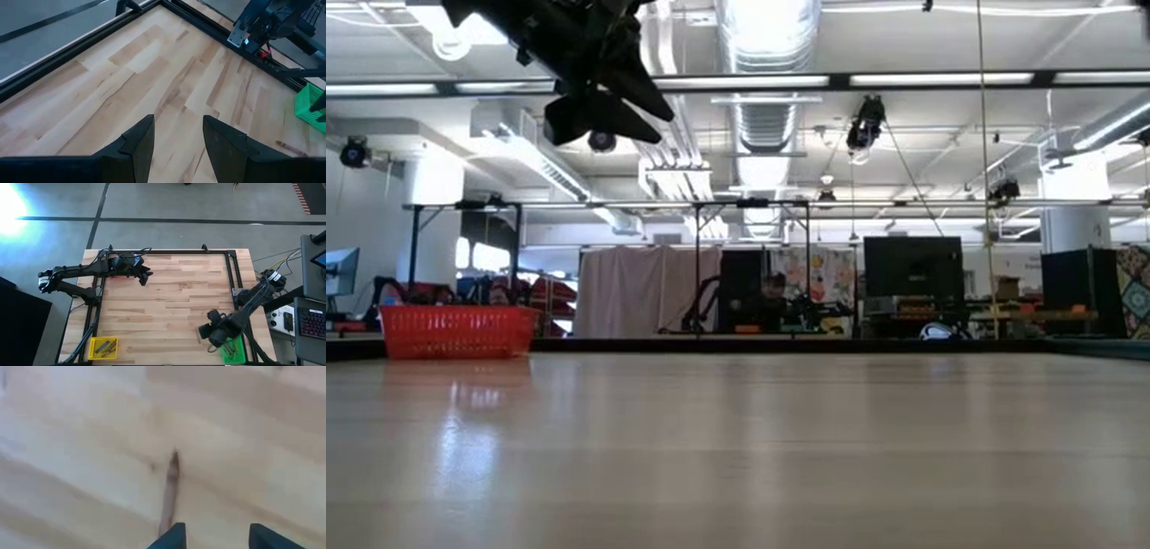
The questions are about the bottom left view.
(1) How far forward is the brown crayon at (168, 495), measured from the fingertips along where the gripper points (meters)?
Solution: 0.100
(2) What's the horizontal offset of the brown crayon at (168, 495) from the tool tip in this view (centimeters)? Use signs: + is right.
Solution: -3.6
